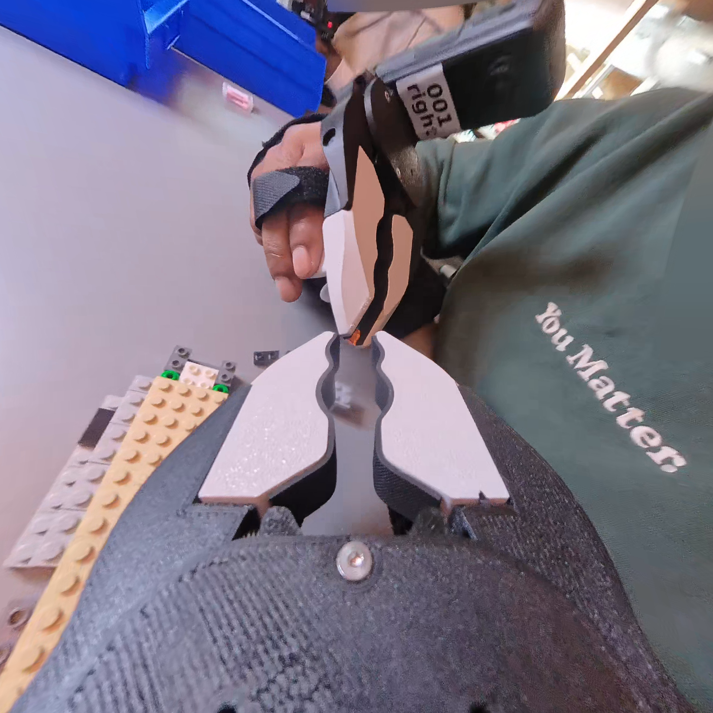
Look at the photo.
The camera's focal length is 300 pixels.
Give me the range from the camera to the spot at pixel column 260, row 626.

4.3 centimetres, roughly.

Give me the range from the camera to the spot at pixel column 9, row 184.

17.5 centimetres, roughly.

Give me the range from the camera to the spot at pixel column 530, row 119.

28.5 centimetres, roughly.

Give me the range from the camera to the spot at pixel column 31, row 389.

12.9 centimetres, roughly.

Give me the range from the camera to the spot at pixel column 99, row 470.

11.2 centimetres, roughly.

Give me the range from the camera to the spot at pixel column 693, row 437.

15.6 centimetres, roughly.

